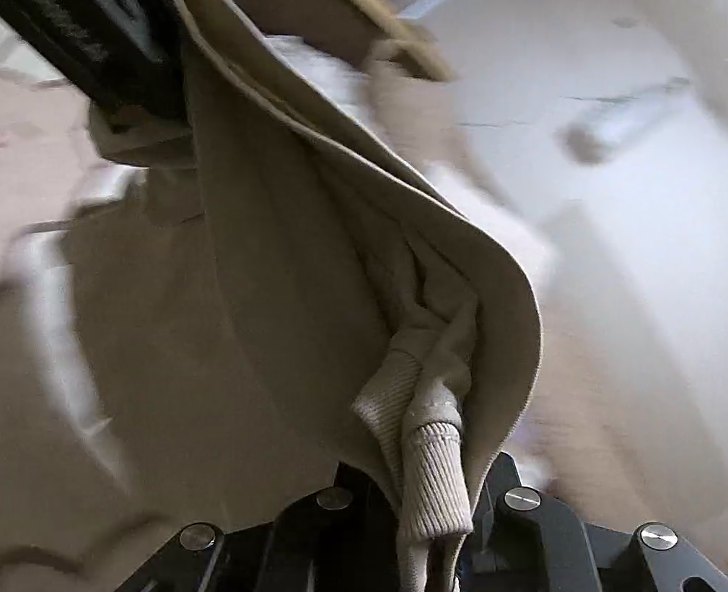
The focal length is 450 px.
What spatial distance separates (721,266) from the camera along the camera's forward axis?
0.992 meters

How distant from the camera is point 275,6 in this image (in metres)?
0.780

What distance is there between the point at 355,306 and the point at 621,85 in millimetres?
1410

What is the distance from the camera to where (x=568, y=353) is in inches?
41.87

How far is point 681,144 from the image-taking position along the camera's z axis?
1.018 metres

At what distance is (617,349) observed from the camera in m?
1.162

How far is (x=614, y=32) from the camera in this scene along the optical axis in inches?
41.86

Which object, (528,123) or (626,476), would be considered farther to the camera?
(528,123)

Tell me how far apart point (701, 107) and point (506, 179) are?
0.684 metres

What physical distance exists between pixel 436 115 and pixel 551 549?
117.8 cm

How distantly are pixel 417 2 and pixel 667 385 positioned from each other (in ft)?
5.007

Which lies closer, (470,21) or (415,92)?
(415,92)

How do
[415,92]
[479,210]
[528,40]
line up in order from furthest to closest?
[528,40] > [415,92] > [479,210]

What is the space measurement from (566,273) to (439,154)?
52.8cm

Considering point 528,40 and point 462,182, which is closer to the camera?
point 462,182

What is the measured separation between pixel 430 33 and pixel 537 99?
471 millimetres

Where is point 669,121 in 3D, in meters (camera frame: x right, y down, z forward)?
(0.894, -0.534, 1.025)

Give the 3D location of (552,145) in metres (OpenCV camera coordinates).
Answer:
(0.563, -0.465, 1.216)

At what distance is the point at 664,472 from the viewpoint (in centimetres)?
109.7

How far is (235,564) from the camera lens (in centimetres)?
6.8

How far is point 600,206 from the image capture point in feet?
3.810

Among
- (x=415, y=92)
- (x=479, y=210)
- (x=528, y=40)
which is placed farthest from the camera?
(x=528, y=40)

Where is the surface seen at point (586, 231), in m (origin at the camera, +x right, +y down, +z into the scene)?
(0.653, -0.194, 1.188)
